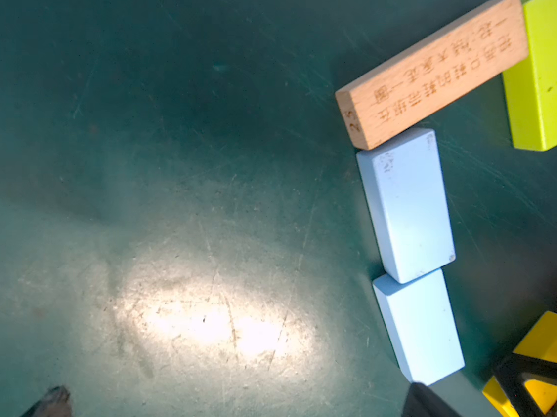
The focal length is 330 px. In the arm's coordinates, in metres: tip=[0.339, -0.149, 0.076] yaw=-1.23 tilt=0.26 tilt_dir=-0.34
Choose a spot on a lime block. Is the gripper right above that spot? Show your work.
Lime block: at (555, 60)
Spot straight below the gripper: (218, 269)
Error right in the picture ≈ 0.138 m
Error up in the picture ≈ 0.085 m
Picture right, in the arm's axes = (cos(yaw), sin(yaw)) = (cos(-1.23), sin(-1.23)) = (0.334, -0.942)
Picture up, in the arm's axes = (-sin(yaw), cos(yaw)) = (0.942, 0.334)
Move = error right · picture right + error up · picture up = 0.138 · (0.334, -0.942) + 0.085 · (0.942, 0.334) = (0.126, -0.102) m
Target = tip + move = (0.339, -0.149) + (0.126, -0.102) = (0.465, -0.251) m
Length of the move = √(0.126² + (-0.102)²) = 0.162 m
Lined up (within 0.02 m)? 0.162 ≥ 0.02, so no
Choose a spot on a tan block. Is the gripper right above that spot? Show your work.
Tan block: at (434, 70)
Spot straight below the gripper: (218, 269)
Error right in the picture ≈ 0.086 m
Error up in the picture ≈ 0.081 m
Picture right, in the arm's axes = (cos(yaw), sin(yaw)) = (cos(-1.23), sin(-1.23)) = (0.334, -0.942)
Picture up, in the arm's axes = (-sin(yaw), cos(yaw)) = (0.942, 0.334)
Move = error right · picture right + error up · picture up = 0.086 · (0.334, -0.942) + 0.081 · (0.942, 0.334) = (0.105, -0.054) m
Target = tip + move = (0.339, -0.149) + (0.105, -0.054) = (0.444, -0.203) m
Length of the move = √(0.105² + (-0.054)²) = 0.118 m
Lined up (within 0.02 m)? 0.118 ≥ 0.02, so no
